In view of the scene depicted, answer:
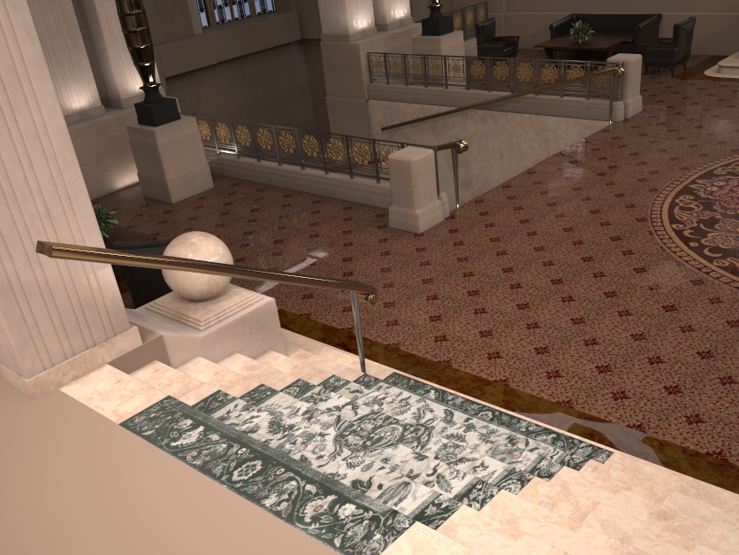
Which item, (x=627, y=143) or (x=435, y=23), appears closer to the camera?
(x=627, y=143)

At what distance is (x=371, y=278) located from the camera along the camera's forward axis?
306 inches

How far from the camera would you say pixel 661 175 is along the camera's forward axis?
9473 millimetres

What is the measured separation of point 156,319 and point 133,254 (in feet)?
5.10

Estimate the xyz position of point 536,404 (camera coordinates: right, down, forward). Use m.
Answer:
(1.19, 0.91, 5.49)

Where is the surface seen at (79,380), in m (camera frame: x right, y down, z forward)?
(-1.72, 0.61, 4.62)

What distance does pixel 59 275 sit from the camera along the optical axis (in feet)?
14.7

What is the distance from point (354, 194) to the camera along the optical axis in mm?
9845

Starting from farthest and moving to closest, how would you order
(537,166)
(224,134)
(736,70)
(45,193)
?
(736,70) → (224,134) → (537,166) → (45,193)

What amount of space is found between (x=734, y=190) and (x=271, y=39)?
1531 centimetres

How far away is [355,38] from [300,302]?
8612 millimetres

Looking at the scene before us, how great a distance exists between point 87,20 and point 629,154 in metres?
7.60

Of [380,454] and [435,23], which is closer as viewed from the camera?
[380,454]

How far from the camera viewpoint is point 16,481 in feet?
12.3

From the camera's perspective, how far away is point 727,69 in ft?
44.3

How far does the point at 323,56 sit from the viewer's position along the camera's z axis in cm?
1525

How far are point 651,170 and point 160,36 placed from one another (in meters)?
13.6

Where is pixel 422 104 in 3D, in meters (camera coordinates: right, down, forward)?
(0.93, -2.96, 14.07)

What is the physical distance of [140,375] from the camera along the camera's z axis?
486 centimetres

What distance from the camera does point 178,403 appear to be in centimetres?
425

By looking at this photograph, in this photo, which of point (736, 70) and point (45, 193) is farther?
point (736, 70)

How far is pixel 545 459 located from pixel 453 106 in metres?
10.2

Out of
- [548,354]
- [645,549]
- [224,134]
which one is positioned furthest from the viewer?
[224,134]
